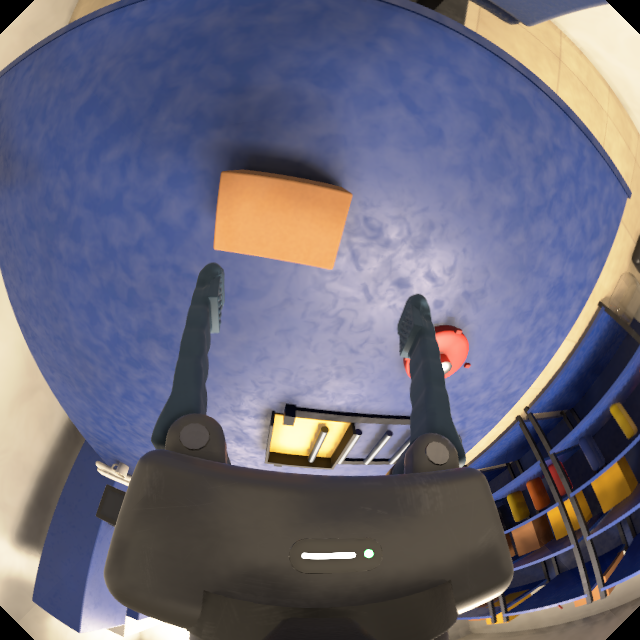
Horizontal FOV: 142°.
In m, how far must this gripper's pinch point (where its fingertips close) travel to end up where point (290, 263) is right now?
0.215

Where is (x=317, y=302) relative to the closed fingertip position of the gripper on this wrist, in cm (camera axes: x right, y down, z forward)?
(-0.1, -1.2, 23.8)

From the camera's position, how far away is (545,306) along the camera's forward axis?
0.429 meters

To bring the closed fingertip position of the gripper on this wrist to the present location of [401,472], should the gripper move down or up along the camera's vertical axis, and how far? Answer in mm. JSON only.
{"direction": "down", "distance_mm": 69}

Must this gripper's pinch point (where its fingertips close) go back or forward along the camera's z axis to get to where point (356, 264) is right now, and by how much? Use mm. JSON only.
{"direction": "forward", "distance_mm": 204}

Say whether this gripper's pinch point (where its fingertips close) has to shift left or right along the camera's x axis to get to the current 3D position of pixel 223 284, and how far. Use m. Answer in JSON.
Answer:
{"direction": "left", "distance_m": 0.060}

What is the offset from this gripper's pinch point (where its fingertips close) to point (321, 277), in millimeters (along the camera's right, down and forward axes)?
(5, -49, 214)

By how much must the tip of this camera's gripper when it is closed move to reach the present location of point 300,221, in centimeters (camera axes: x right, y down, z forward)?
(-1.7, -8.7, 8.0)

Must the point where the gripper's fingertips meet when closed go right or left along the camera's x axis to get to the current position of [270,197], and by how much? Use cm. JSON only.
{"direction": "left", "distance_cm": 4.8}

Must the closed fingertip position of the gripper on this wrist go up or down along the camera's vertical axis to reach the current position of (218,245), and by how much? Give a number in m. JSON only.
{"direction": "up", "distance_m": 0.068}

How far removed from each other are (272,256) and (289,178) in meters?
0.090

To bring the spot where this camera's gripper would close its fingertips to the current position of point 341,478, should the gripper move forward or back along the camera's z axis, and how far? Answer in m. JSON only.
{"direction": "back", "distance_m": 0.121}

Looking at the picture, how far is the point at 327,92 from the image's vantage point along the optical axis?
0.790 ft

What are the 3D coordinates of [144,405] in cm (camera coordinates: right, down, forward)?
(-48.5, 23.7, 57.3)

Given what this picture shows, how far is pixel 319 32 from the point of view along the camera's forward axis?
0.607 feet

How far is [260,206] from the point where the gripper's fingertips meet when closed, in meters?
0.136

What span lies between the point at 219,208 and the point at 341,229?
0.437 feet

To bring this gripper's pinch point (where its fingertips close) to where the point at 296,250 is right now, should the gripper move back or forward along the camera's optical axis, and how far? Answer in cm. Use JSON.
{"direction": "forward", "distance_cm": 9.8}

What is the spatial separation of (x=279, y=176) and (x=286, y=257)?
9.4 cm

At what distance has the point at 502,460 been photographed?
2.670 metres
